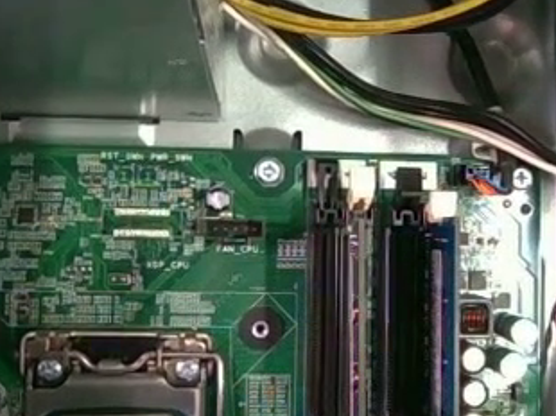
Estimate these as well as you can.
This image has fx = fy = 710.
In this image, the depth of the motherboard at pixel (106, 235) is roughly 8 in.
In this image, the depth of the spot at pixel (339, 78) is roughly 8 in.
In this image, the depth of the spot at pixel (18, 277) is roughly 8 in.
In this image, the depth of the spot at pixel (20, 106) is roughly 7 in.
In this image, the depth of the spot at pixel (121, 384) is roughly 8 in.
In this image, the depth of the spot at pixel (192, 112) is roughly 7 in.
